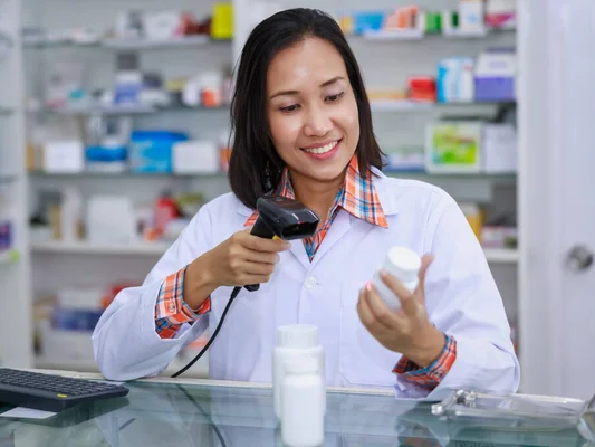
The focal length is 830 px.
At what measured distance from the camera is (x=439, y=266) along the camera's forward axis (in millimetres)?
1595

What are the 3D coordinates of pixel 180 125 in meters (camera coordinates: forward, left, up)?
(4.11, 0.58, 0.48)

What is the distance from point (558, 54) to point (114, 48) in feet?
6.91

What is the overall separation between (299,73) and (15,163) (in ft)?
8.55

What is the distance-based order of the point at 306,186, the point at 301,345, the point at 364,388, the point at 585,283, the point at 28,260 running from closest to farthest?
the point at 301,345
the point at 364,388
the point at 306,186
the point at 585,283
the point at 28,260

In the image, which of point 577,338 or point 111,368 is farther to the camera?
point 577,338

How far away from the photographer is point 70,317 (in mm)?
4055

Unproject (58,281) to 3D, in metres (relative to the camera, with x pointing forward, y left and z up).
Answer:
(4.37, 1.26, -0.30)

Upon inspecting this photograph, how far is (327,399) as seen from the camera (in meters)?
1.34

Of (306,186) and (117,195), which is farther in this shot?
(117,195)

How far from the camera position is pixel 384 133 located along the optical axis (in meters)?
3.87

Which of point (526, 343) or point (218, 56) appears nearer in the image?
point (526, 343)

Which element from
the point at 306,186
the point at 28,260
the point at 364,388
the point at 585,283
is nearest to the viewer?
the point at 364,388

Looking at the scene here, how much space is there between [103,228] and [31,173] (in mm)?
447

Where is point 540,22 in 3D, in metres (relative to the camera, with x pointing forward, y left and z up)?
(3.35, -0.98, 0.81)

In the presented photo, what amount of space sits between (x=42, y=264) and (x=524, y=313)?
248 cm

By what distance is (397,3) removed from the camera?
385cm

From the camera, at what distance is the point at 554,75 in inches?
131

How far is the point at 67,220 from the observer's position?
401 cm

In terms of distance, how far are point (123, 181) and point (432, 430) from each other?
3.24 metres

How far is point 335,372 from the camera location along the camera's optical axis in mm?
1613

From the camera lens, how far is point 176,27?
3.80 metres

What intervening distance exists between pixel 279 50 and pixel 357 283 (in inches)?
19.4
